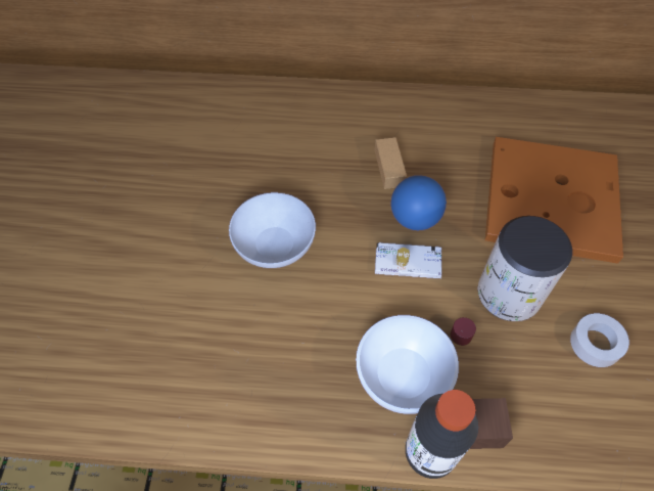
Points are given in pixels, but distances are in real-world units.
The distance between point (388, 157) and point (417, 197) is 107 mm.
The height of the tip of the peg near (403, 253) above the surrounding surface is 19 mm.
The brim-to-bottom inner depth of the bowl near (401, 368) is 33 mm.
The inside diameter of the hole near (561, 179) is 17 mm.
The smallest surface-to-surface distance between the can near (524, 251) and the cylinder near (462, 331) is 32 mm.
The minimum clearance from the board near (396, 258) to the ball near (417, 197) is 19 mm.
